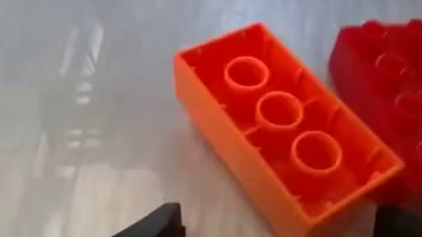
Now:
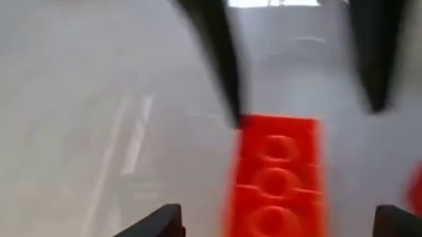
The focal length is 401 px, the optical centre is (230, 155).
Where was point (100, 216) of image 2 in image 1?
out of view
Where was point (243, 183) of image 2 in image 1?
moved
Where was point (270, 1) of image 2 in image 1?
out of view
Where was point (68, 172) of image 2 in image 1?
out of view
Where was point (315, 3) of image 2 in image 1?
out of view
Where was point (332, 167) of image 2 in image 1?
hidden
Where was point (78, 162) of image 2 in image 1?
out of view
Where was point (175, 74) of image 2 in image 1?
out of view
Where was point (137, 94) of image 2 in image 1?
out of view
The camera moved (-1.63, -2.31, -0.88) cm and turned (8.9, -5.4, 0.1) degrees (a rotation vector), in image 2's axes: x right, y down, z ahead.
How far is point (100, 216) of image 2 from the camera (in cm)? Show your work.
Match in image 1: out of view, so can't triangulate
Depth by eye ≈ 15.1 cm
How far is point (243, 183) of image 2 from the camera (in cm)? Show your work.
Match in image 1: it moved, so can't triangulate
Depth by eye ≈ 13.1 cm
